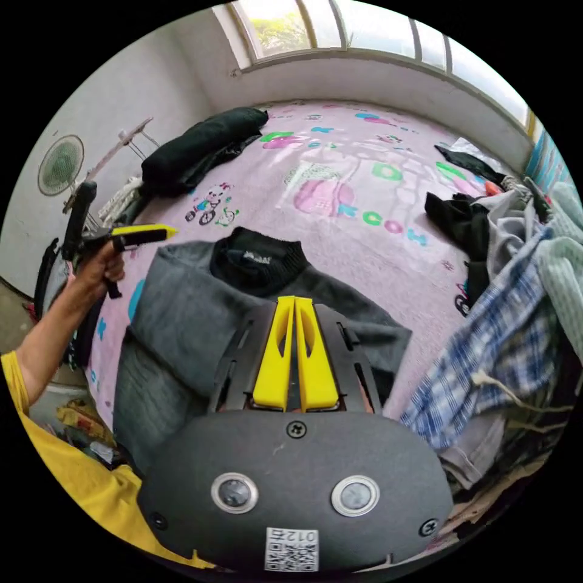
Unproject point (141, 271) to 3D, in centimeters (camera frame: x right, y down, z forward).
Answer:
(-50.3, -8.2, 43.0)

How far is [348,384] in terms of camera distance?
0.06 metres

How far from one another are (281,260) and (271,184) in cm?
28.3

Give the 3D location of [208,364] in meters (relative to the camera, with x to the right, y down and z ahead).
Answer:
(-0.147, 0.118, 0.263)

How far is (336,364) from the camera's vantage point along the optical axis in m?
0.07

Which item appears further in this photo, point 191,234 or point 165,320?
point 191,234

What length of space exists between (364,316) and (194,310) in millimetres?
307

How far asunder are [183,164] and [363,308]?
755mm

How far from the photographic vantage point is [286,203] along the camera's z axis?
1.270 ft

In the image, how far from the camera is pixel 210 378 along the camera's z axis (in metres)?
0.26

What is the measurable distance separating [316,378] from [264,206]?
0.43 m

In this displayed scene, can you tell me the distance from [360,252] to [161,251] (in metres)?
0.50

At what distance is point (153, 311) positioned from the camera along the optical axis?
0.31 meters

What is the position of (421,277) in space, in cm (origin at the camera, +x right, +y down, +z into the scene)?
(24.7, -3.6, 27.1)

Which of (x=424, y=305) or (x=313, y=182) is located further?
(x=313, y=182)

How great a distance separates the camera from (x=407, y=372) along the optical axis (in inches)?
8.88

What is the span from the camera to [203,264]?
0.35m

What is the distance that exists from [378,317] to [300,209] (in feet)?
0.96

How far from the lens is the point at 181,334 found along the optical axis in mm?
283

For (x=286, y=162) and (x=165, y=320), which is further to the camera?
(x=286, y=162)

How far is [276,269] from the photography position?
11.95 inches
